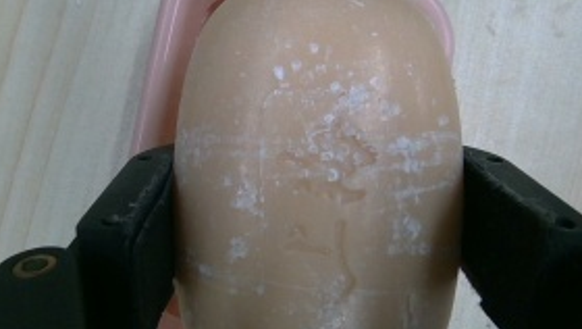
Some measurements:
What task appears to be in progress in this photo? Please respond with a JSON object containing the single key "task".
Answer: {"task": "picking up a bar of soap from a pink dish or placing it there"}
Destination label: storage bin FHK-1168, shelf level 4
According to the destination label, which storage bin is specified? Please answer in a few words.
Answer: FHK-1168
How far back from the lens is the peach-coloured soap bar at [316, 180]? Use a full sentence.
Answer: The image puts the peach-coloured soap bar at [316, 180] at a depth of 7.4 cm.
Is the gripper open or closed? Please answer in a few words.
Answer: Closed around an object
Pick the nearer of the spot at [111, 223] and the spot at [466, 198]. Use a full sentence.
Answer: In the comparison between the spot at [111, 223] and the spot at [466, 198], the closer to the camera is the spot at [111, 223].
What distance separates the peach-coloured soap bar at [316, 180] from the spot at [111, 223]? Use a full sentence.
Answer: The Euclidean distance from the peach-coloured soap bar at [316, 180] to the spot at [111, 223] measures 3.3 cm.
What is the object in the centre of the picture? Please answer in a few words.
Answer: A peach-coloured bar of soap
